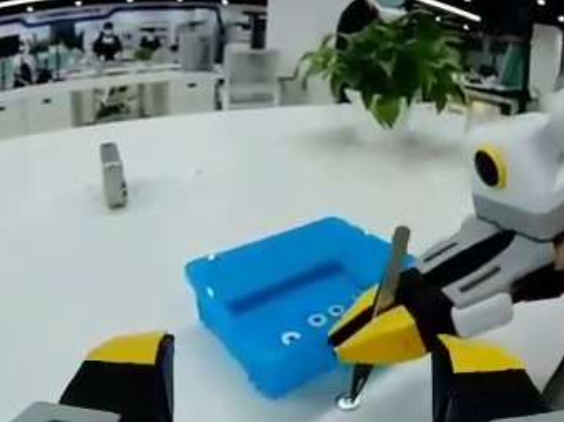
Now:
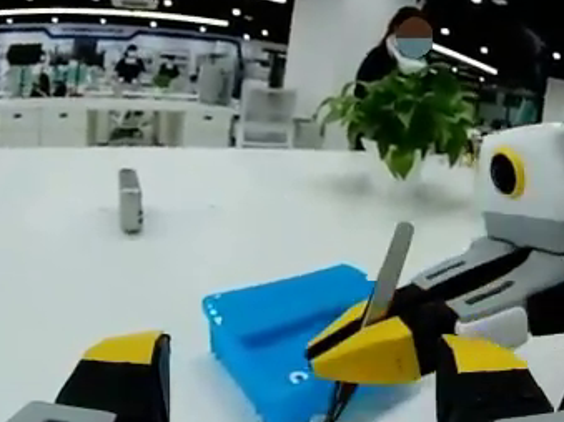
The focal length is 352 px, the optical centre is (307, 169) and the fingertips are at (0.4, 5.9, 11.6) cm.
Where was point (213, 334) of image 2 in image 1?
[201, 303]
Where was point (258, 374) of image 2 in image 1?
[250, 340]
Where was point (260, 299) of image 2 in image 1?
[246, 260]
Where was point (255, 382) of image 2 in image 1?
[247, 349]
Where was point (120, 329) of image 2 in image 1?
[120, 324]
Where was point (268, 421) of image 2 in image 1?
[262, 388]
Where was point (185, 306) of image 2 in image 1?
[175, 273]
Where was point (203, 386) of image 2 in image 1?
[194, 355]
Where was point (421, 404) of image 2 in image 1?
[418, 366]
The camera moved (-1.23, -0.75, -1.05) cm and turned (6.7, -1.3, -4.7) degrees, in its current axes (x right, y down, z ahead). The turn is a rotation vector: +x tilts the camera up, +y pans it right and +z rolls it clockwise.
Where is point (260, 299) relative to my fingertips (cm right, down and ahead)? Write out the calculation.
In image 1: (246, 260)
Lens distortion: small
Corrected for the turn = (246, 260) rotated by (-6.7, 1.3, 4.7) degrees = (243, 300)
Disparity in x = 243 - 260 = -17 px
Pixels from centre = 243 - 307 = -64 px
Depth = (focal length · move right - pixels from centre · move ahead) / disparity = (352 · (-1.23) - (-64) · (-1.05)) / (-17) = (-432.96 - 67.2) / (-17) = -500.16 / (-17) = 29.4 cm
Right of the camera ≈ -4.2 cm
Down from the camera ≈ 11.6 cm
From the fingertips = (right, down, depth) - fingertips = (-4.2, 11.6, 29.4) - (0.4, 5.9, 11.6) = (-4.6, 5.7, 17.8) cm
Between the fingers? no
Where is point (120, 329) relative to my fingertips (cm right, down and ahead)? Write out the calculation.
In image 1: (120, 324)
Lens distortion: too large to triangulate
Depth by eye ≈ 26.6 cm
Right of the camera ≈ -17.2 cm
Down from the camera ≈ 14.8 cm
From the fingertips = (right, down, depth) - fingertips = (-17.2, 14.8, 26.6) - (0.4, 5.9, 11.6) = (-17.6, 8.9, 15.0) cm
Between the fingers? no
